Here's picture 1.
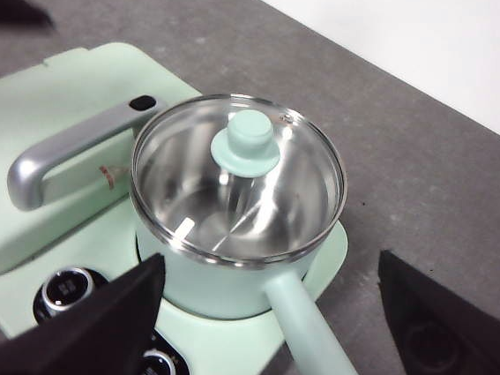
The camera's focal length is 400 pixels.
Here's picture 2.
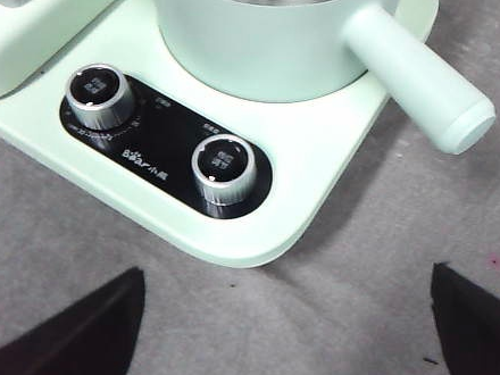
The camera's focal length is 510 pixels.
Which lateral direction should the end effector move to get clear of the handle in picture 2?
Left.
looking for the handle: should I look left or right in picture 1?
Left.
